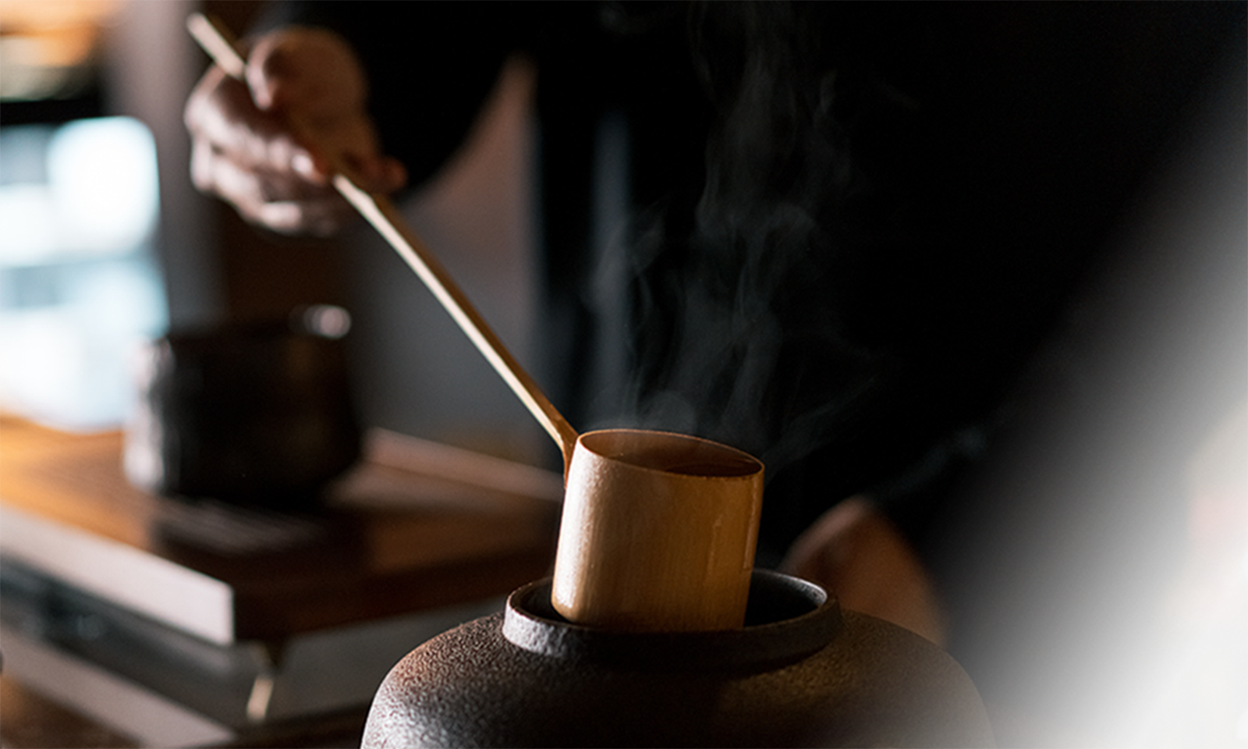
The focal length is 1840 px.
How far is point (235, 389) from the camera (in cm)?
96.3
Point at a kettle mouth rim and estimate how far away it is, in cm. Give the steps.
Pixel: (746, 647)
Opposite edges: (505, 637), (842, 624)
Apparent size = √((842 − 505)² + (637 − 624)²) = 337 px
Real size ≈ 9.7 cm
Distance = focal length × real size ÷ apparent size = 1840 × 9.7 ÷ 337 = 53.0 cm
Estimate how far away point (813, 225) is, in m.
1.02
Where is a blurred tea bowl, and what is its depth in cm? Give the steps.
Pixel: (243, 411)
Opposite edges: (126, 441), (349, 384)
Apparent size = √((349 − 126)² + (441 − 384)²) = 230 px
Real size ≈ 12.1 cm
Distance = focal length × real size ÷ apparent size = 1840 × 12.1 ÷ 230 = 96.8 cm
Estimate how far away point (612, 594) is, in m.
0.55
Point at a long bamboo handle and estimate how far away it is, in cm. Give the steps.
Pixel: (411, 256)
Opposite edges: (197, 12), (576, 443)
Apparent size = √((576 − 197)² + (443 − 12)²) = 574 px
Real size ≈ 19.9 cm
Distance = focal length × real size ÷ apparent size = 1840 × 19.9 ÷ 574 = 63.8 cm
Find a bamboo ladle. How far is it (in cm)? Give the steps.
Pixel: (617, 478)
Opposite edges: (197, 14), (742, 623)
Apparent size = √((742 − 197)² + (623 − 14)²) = 817 px
Real size ≈ 24.4 cm
Distance = focal length × real size ÷ apparent size = 1840 × 24.4 ÷ 817 = 55.0 cm
